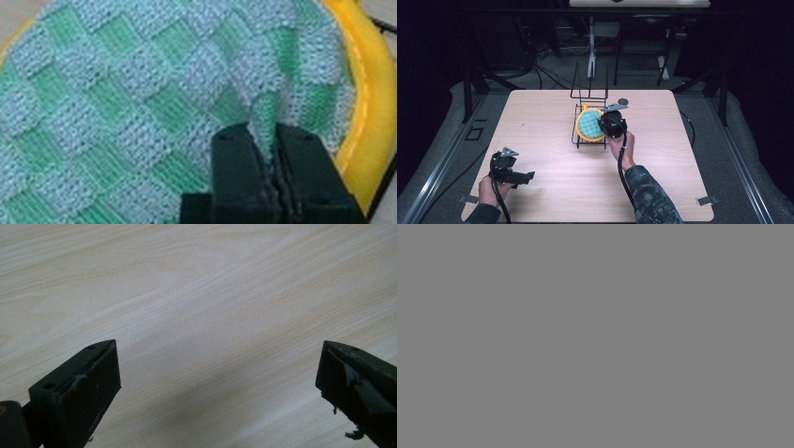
(1) What is the distance between the camera and pixel column 132, row 202?
Solution: That's 4.4 in.
(2) What is the distance between the camera and the round pot holder at column 152, row 122?
Solution: That's 4.6 in.
(3) What is the distance between the camera and pixel column 90, row 50?
Solution: That's 5.2 in.
(4) What is the distance between the camera and pixel column 232, row 57?
Solution: That's 4.6 in.
(5) What is the distance between the camera and pixel column 251, row 211?
Solution: That's 3.0 in.
